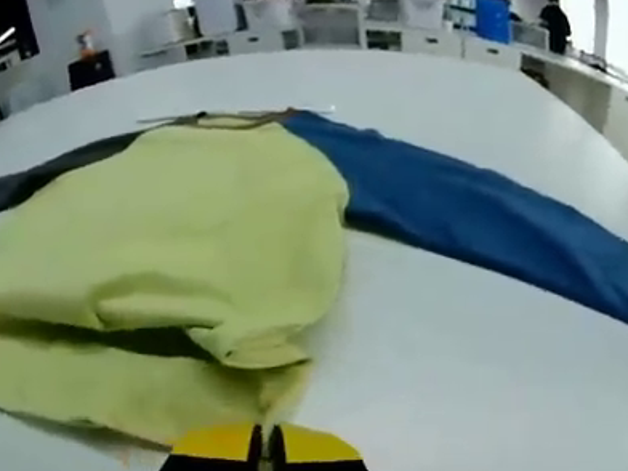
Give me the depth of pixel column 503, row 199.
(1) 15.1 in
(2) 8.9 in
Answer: 2
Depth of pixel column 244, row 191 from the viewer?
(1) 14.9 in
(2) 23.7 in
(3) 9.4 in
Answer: 3
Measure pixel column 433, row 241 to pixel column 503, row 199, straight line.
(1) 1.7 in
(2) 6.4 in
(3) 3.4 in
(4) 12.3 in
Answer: 3
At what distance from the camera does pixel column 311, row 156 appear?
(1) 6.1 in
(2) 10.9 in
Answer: 2
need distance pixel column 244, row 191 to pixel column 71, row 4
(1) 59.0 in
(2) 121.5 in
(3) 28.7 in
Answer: 2
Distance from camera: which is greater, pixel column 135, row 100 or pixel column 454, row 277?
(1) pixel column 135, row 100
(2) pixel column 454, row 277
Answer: 1
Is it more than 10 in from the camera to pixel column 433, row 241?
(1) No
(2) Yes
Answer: 1
